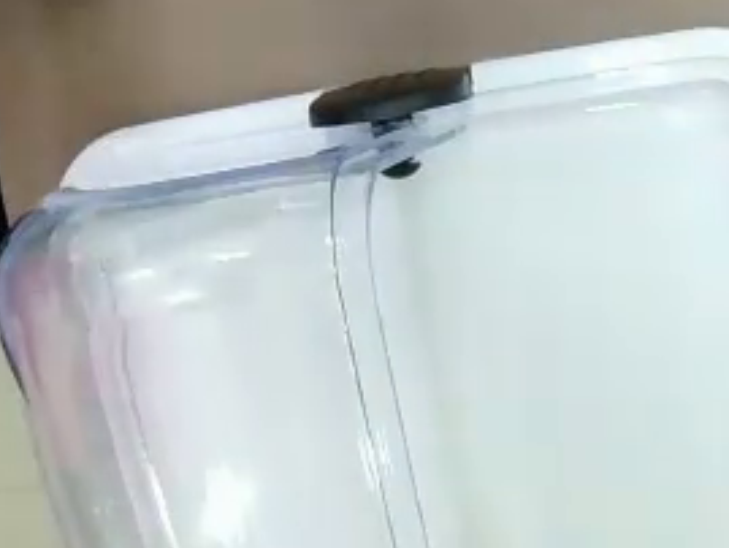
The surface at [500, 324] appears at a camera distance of 38.8 cm.
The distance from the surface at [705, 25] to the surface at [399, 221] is 14.2 cm.
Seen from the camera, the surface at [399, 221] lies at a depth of 38.7 cm.
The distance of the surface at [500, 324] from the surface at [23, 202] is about 21.9 cm.
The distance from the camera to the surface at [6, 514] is 153.8 cm.
